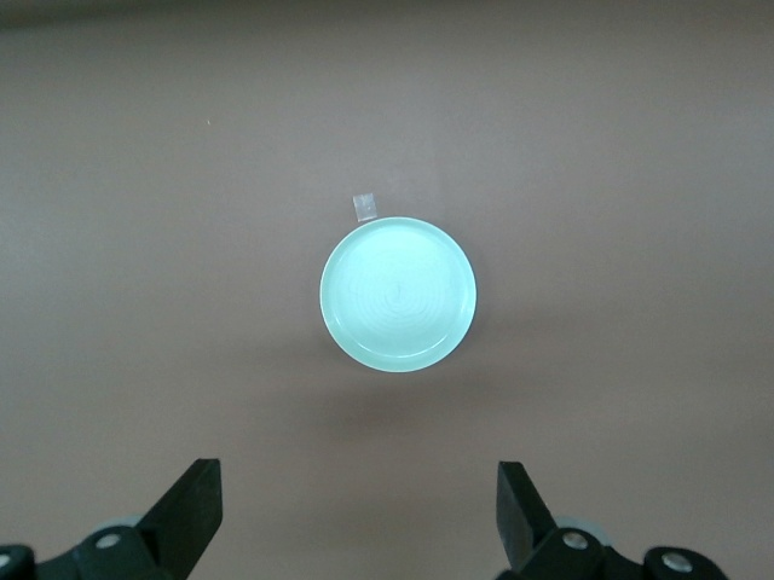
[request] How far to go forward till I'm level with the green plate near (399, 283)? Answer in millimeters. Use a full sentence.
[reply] The gripper's remaining advance to be level with the green plate near (399, 283) is 406 millimetres.
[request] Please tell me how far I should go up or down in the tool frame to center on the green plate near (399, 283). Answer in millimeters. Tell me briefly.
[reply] Shift 41 millimetres up.
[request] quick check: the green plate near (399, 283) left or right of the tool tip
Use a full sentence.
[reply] Aligning the TCP with the green plate near (399, 283) requires a shift to the right.
